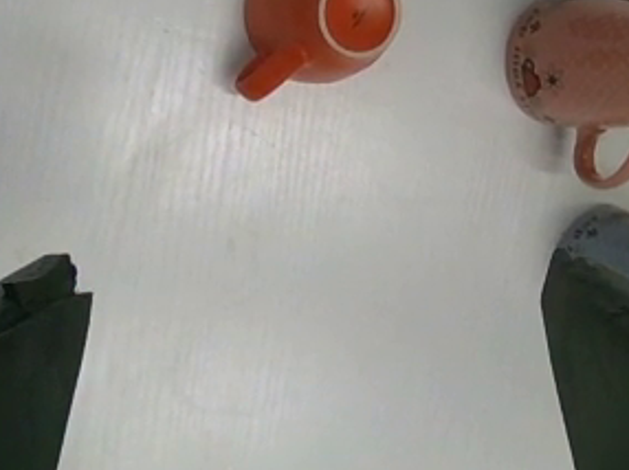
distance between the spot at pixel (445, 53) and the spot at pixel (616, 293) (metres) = 0.330
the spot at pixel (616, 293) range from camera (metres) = 0.116
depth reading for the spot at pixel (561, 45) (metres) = 0.409
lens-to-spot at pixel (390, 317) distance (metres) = 0.451
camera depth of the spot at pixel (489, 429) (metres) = 0.493
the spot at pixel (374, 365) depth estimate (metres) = 0.454
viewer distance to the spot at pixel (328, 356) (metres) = 0.442
